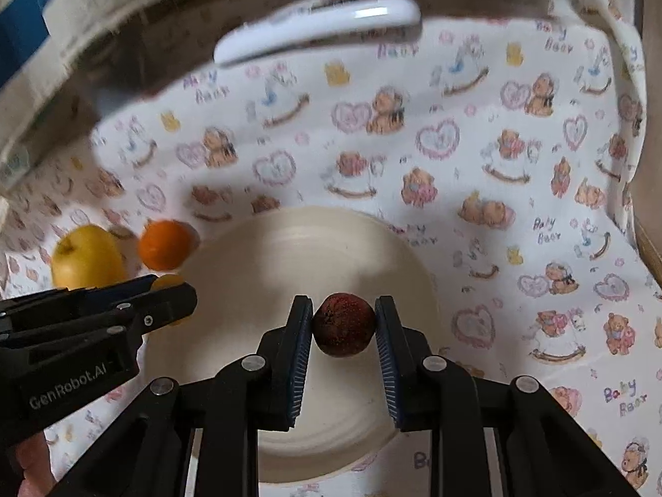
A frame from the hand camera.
<question>Suppose a cable pulls the white remote and the dark red round fruit @ (344, 326) toward the lens at the same speed. Does the white remote arrive first?</question>
<answer>no</answer>
<question>Moving the white remote and the dark red round fruit @ (344, 326) only sideways so that one eclipses the other as seen from the camera, which does the eclipsing, the white remote or the dark red round fruit @ (344, 326)?</question>
<answer>the dark red round fruit</answer>
<question>Suppose you tipped the photo onto its side so its top edge faced right. Which of the white remote or the dark red round fruit @ (344, 326) would sit nearer the left edge?</question>
<answer>the dark red round fruit</answer>
